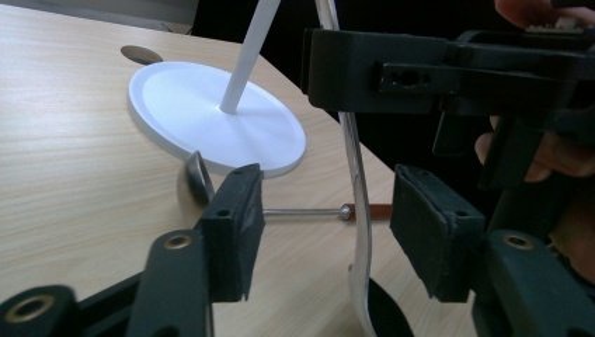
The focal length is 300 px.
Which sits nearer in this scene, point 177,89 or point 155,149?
point 155,149

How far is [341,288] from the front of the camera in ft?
0.831

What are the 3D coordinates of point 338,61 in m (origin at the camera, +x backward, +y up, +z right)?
(-0.088, 0.031, 0.012)

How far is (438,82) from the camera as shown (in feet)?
0.308

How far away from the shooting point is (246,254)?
0.260 feet

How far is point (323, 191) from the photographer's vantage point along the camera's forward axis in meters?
0.344

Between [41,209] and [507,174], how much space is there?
0.840 ft

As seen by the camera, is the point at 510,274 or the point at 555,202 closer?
the point at 510,274

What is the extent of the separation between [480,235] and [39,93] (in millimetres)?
336

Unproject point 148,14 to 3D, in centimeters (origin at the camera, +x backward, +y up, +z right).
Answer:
(-145.7, 74.1, -71.6)

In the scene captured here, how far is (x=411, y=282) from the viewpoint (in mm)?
299

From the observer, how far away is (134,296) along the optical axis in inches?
2.51

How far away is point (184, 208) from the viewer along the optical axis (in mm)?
201

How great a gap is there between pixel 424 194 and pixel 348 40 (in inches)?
1.88

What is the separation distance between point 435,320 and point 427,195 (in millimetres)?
254

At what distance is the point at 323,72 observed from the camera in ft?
0.298

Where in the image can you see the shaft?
[358,184]

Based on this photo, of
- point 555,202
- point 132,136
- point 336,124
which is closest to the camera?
point 555,202
